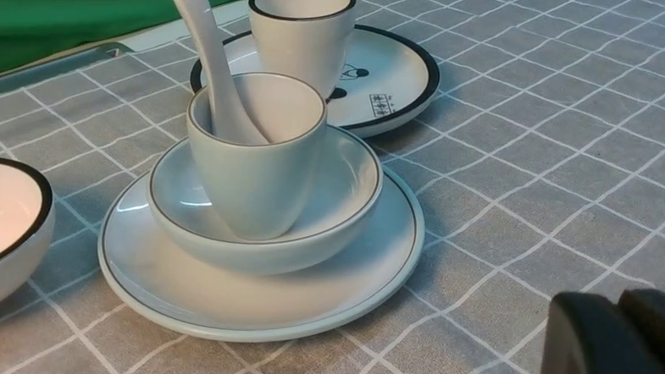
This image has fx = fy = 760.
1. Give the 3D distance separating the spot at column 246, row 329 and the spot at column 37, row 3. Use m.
0.401
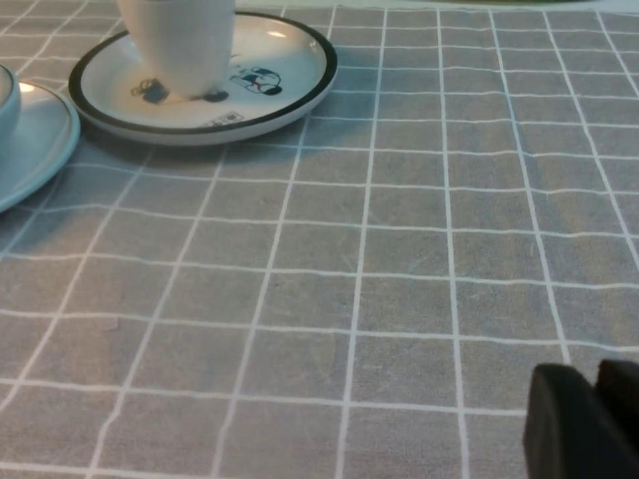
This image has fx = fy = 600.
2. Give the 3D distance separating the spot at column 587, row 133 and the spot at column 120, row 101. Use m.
0.323
